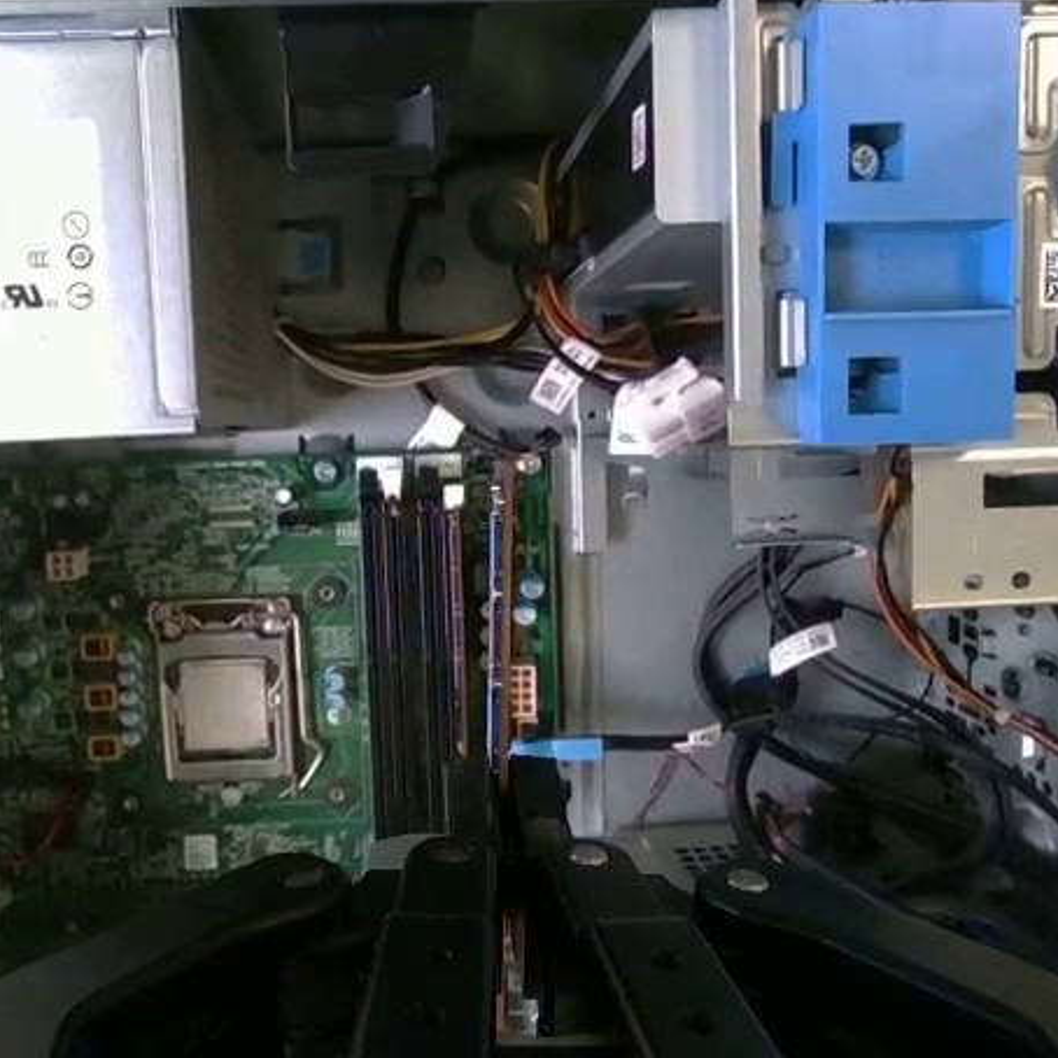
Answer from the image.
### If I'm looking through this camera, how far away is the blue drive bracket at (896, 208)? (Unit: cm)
17.1

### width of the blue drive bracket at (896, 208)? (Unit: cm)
4.4

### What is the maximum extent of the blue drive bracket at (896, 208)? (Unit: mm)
81

